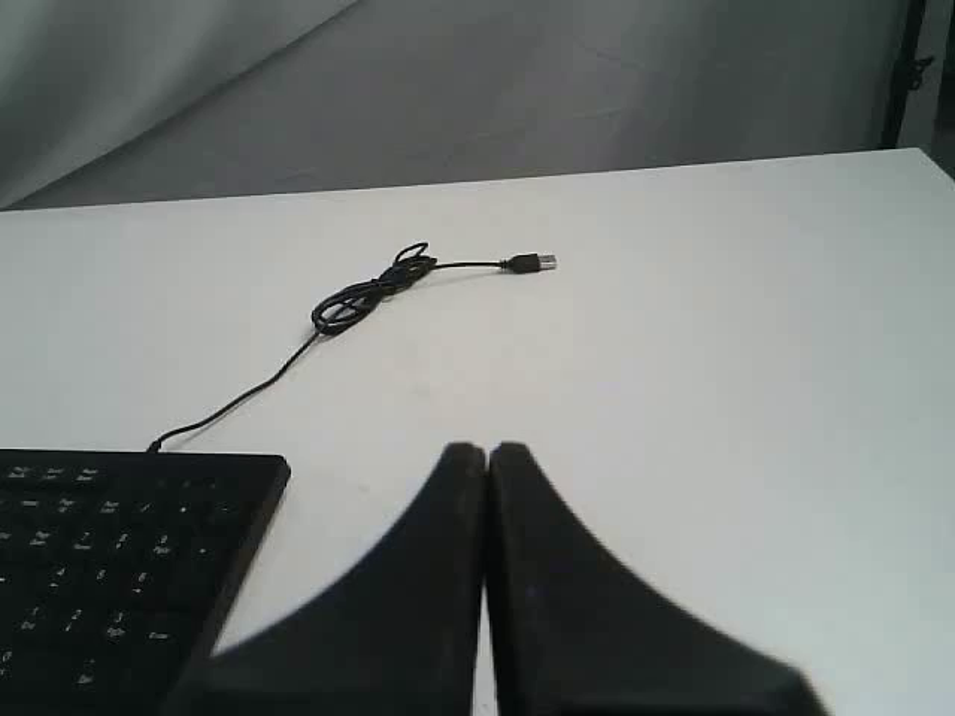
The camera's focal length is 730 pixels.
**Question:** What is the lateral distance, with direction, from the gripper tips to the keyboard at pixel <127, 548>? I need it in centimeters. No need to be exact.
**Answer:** left: 15 centimeters

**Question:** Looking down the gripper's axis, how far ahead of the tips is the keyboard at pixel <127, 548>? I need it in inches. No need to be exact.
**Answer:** 7 inches

